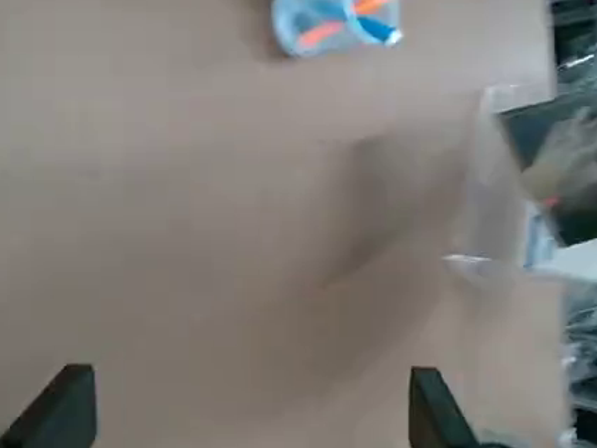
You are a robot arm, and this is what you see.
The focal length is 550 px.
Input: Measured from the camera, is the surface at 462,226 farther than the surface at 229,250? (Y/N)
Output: Y
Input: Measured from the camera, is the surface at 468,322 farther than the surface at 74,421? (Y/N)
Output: Y
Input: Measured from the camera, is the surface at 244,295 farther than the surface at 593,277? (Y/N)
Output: N
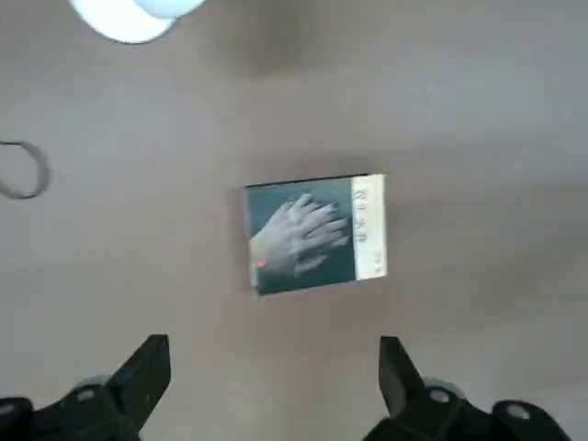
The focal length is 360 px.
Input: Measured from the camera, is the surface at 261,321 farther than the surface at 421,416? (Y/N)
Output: Y
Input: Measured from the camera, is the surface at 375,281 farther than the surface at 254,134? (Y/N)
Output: Y
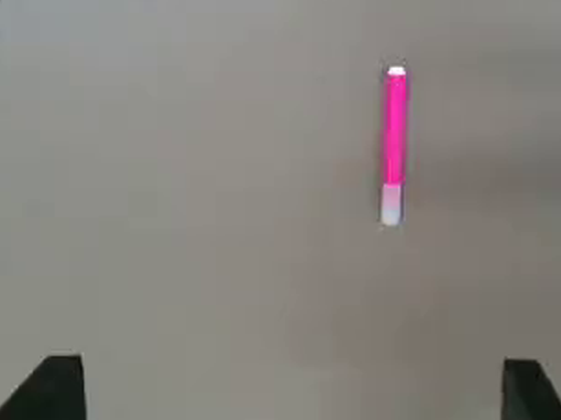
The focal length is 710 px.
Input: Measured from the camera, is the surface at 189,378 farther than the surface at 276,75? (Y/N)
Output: Y
